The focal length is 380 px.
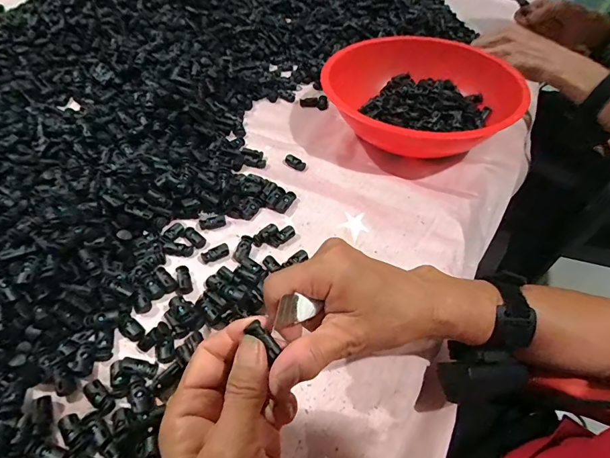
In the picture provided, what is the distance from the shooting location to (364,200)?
431 millimetres

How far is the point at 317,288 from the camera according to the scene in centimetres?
23.4

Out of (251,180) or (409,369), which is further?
(251,180)

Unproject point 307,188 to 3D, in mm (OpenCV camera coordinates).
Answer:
(3, -48, 443)

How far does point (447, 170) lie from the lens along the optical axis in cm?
45.3

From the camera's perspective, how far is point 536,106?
56.7 centimetres

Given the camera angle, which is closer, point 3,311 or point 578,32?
point 3,311

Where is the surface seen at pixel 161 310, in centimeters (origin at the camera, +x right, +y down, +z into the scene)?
(-12.9, 7.3, 34.4)

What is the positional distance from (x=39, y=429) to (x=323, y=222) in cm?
29.1

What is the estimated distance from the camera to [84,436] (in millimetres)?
273

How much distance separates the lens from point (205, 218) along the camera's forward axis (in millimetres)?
414

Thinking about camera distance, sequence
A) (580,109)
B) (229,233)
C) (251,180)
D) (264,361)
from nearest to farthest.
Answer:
(264,361) → (229,233) → (251,180) → (580,109)

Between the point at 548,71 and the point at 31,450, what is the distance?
0.679 metres

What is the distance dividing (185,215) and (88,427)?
0.211 meters

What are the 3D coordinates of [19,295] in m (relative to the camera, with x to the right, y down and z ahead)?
(-0.231, 0.054, 0.315)

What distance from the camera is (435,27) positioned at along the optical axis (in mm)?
615

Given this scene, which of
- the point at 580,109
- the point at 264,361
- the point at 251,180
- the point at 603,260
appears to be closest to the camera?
the point at 264,361

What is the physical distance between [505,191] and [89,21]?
666mm

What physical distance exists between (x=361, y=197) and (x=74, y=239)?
0.292 m

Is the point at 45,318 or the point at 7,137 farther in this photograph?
the point at 7,137

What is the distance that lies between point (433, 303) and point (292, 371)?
11.1 cm

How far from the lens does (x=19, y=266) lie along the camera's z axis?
0.321 metres

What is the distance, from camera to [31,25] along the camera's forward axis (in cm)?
61.1
